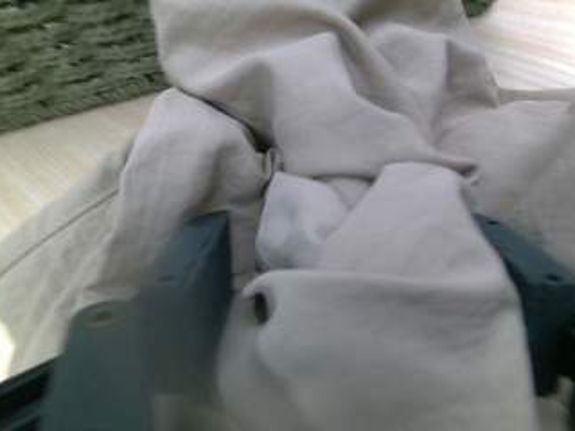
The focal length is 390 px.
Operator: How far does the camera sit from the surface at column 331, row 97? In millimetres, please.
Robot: 91
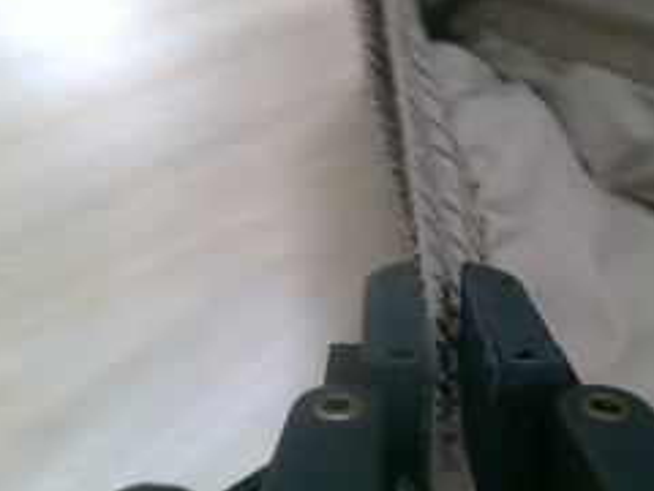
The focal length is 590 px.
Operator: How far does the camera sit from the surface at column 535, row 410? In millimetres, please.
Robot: 73
